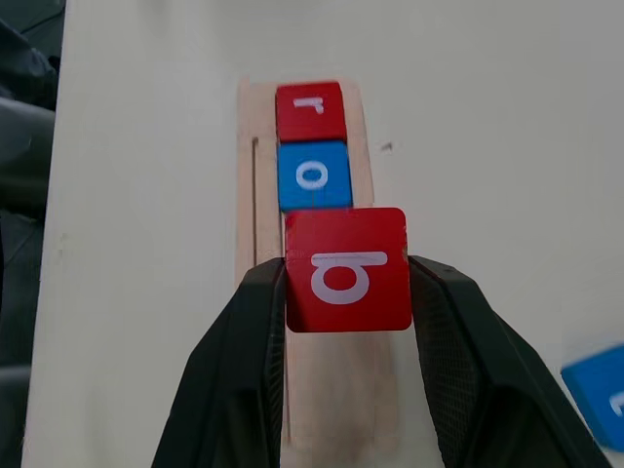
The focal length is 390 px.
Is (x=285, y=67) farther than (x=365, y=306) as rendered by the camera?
Yes

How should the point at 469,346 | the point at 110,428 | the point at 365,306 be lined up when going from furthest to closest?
the point at 110,428 > the point at 365,306 > the point at 469,346

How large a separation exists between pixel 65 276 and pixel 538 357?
7.67 inches

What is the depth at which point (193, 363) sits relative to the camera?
6.5cm

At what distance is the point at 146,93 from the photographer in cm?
21.1

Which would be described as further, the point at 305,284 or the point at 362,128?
the point at 362,128

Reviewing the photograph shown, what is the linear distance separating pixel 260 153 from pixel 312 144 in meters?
0.03

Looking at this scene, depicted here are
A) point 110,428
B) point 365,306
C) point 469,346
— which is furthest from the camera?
point 110,428

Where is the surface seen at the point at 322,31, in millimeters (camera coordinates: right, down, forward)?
(9, -117, 221)

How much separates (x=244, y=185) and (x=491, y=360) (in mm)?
146

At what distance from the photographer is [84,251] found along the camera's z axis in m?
0.19

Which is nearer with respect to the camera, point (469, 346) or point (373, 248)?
point (469, 346)

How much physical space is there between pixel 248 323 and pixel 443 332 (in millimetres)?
37

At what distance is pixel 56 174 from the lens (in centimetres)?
19.9

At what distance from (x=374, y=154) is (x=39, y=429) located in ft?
0.65

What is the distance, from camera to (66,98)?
21.2 centimetres

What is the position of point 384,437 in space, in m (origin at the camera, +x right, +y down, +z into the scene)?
(0.030, 0.079, 0.149)

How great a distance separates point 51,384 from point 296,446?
11.2 cm

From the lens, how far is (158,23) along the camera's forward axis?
0.742ft

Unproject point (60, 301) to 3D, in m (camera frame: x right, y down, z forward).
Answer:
(-0.115, 0.032, 0.179)

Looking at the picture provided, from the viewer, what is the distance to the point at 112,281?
0.18 m

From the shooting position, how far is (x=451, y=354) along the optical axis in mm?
70

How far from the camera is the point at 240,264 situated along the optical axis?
17.8cm
